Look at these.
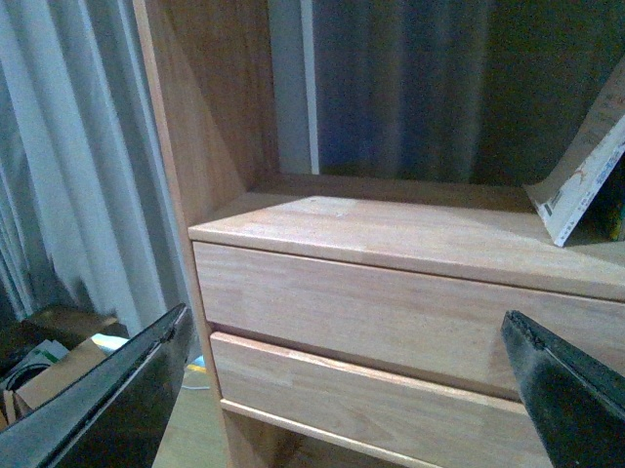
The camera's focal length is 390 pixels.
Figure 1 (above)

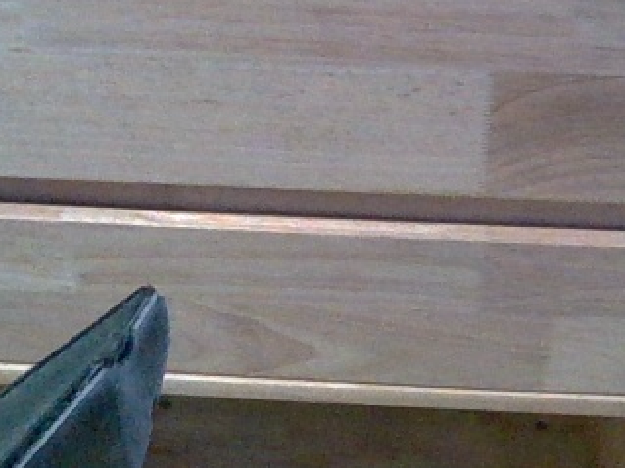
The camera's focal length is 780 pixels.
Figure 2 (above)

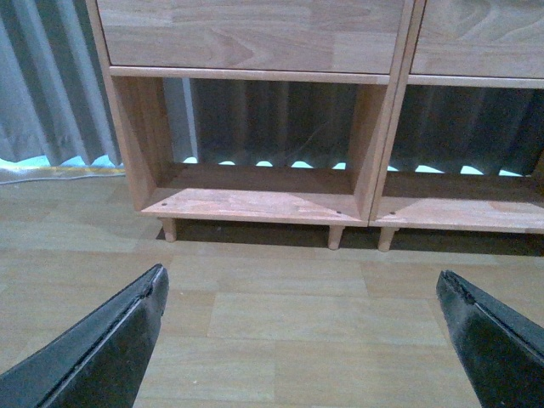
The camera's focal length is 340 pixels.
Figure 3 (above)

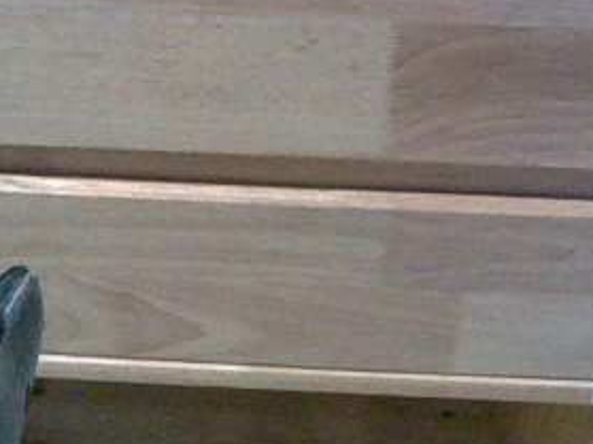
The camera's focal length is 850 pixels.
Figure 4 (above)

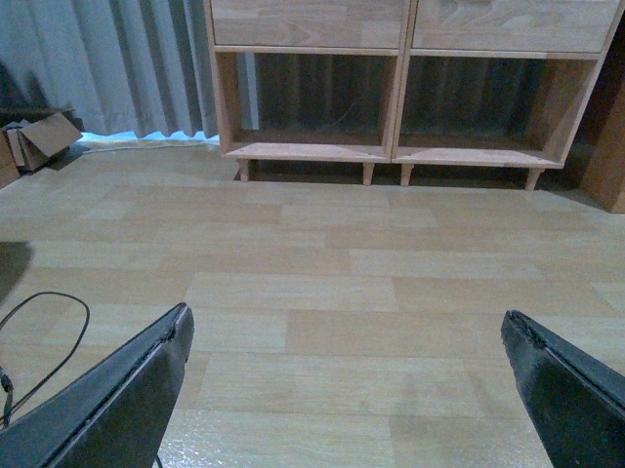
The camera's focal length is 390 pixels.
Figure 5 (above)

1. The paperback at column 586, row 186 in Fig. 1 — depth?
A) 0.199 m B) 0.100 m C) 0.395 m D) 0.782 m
C
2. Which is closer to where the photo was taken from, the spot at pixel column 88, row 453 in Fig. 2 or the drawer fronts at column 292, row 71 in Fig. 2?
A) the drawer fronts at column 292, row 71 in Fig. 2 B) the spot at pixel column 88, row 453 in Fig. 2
B
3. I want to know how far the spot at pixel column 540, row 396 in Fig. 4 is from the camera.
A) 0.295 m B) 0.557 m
B
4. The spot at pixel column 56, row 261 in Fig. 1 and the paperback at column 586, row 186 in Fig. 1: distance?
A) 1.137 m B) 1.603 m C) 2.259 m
B
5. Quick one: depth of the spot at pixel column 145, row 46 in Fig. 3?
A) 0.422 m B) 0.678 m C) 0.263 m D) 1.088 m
B
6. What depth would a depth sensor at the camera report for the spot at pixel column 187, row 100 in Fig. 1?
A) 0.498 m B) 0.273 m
A
